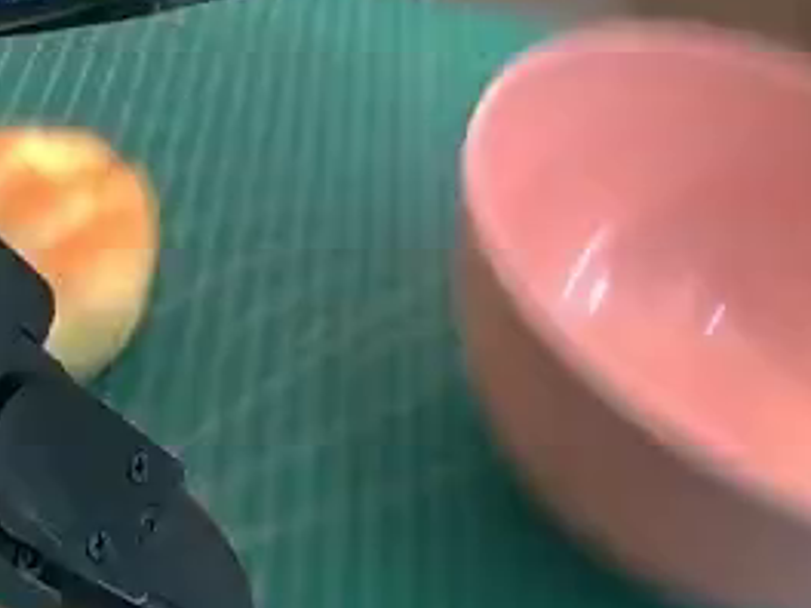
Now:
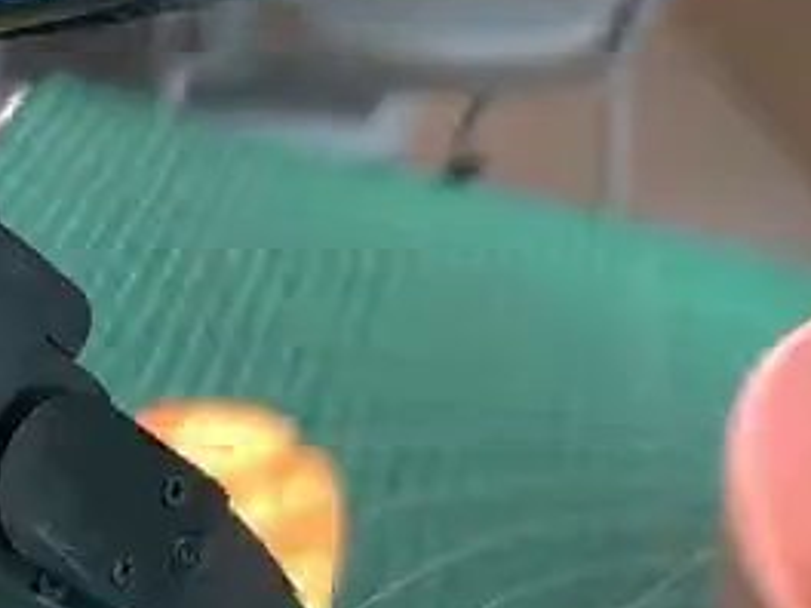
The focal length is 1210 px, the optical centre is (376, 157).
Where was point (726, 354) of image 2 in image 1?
hidden
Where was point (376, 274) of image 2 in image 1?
[188, 35]
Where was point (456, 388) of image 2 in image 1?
[258, 128]
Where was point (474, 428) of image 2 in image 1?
[274, 159]
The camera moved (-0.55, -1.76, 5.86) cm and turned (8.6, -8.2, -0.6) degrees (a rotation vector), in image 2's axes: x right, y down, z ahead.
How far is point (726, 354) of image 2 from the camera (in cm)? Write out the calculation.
In image 1: hidden, so can't triangulate
Estimated depth: about 43.0 cm
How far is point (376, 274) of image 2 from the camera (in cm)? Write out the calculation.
In image 1: (188, 35)
Lens distortion: small
Corrected for the turn = (188, 35) rotated by (-8.6, 8.2, 0.6) degrees = (364, 217)
Parallax in y = 217 - 274 = -57 px
Pixels from centre = 217 - 157 = 60 px
Depth = (focal length * move down - pixels from centre * move ahead) / parallax = (1210 * (-1.76) - 60 * 5.86) / (-57) = (-2129.6 - 351.6) / (-57) = -2481.2 / (-57) = 43.5 cm
